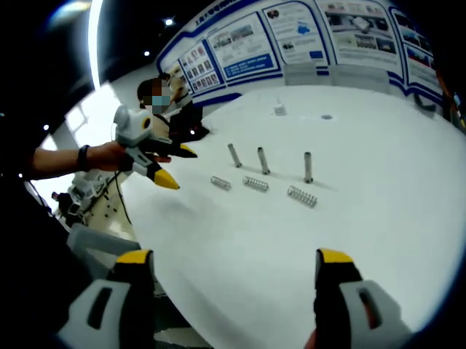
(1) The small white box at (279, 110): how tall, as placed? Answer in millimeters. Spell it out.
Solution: thirty-nine millimetres
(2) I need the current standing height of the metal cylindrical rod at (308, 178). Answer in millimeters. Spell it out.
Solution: fifty-six millimetres
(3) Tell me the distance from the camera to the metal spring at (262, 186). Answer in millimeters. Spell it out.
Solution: two hundred seventy millimetres
